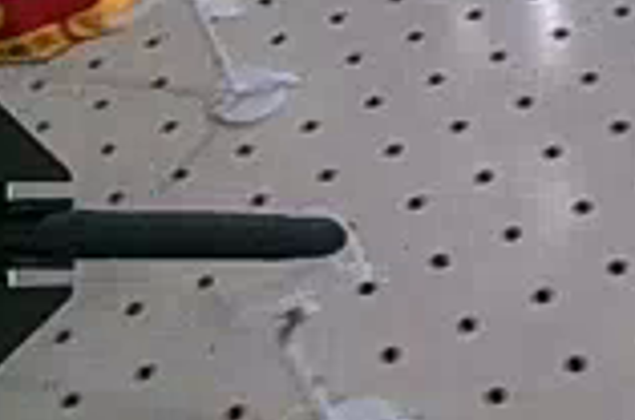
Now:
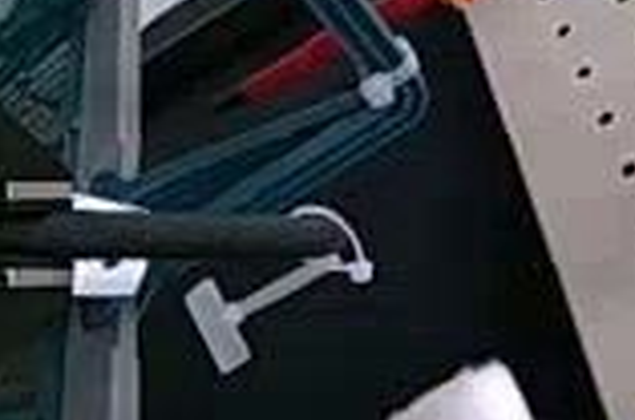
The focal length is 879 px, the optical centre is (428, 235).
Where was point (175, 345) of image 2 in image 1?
out of view
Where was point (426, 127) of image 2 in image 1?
out of view
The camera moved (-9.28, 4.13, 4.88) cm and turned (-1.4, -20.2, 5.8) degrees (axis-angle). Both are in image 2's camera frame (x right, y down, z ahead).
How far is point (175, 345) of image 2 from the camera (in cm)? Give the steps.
In image 1: out of view, so can't triangulate
Depth ≈ 42.5 cm
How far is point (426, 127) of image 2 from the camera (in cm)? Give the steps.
In image 1: out of view, so can't triangulate
Depth ≈ 41.5 cm
